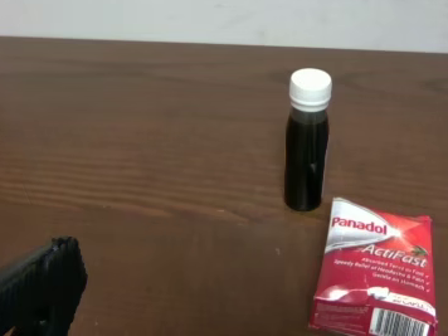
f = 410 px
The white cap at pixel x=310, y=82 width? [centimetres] ~2.8 centimetres
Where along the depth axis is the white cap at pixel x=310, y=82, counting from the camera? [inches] ~11.3 inches
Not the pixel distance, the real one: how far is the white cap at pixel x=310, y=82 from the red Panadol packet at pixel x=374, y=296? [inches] ~5.5 inches
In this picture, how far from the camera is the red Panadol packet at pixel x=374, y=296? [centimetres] ~23.2 centimetres
